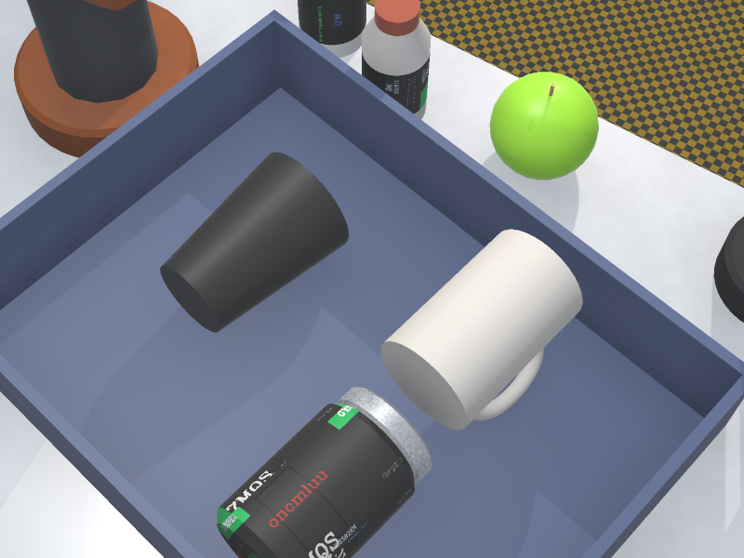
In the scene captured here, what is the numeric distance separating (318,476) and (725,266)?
12.15 inches

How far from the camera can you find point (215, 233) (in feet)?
2.437

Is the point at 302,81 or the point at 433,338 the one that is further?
the point at 302,81

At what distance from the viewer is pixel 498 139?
81.8cm

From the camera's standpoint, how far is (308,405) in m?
0.760

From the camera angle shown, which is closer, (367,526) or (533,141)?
(367,526)

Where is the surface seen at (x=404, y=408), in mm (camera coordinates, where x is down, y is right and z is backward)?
(82, 20, -759)

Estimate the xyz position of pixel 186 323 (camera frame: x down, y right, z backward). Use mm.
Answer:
(29, -121, -789)

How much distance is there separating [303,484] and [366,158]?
281 mm

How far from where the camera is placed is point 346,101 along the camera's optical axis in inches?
32.50

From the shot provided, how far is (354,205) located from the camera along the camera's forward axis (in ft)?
2.740

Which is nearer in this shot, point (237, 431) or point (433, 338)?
point (433, 338)

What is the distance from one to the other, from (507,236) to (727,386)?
157mm

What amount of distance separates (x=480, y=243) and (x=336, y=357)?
130mm

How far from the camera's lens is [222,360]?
775 mm

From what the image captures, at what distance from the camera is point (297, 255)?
2.477 ft

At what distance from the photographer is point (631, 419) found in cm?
75.7
